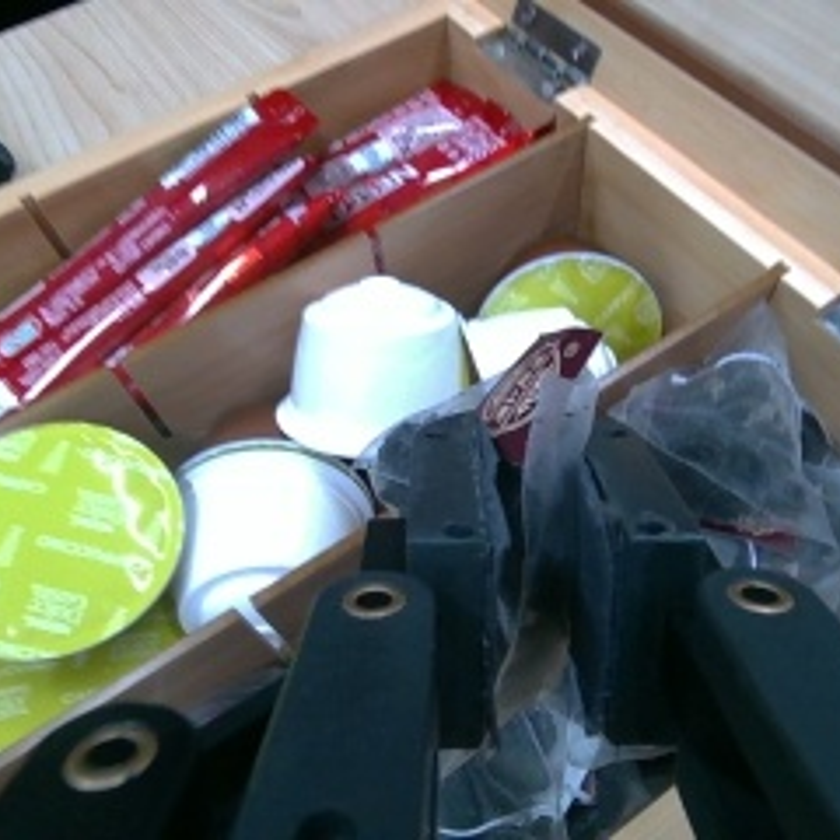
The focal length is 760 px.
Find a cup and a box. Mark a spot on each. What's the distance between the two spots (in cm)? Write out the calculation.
Cup: at (379, 348), depth ≈ 17.4 cm
Box: at (684, 173), depth ≈ 19.3 cm
Offset across the image ≈ 8.9 cm
Depth offset = 19.3 − 17.4 = 1.9 cm
Distance = √(offset across the image² + depth offset²) = √(8.9² + 1.9²) = 9.1 cm
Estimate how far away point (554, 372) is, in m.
0.097
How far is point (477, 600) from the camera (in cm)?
7.5
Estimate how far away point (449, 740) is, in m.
0.077
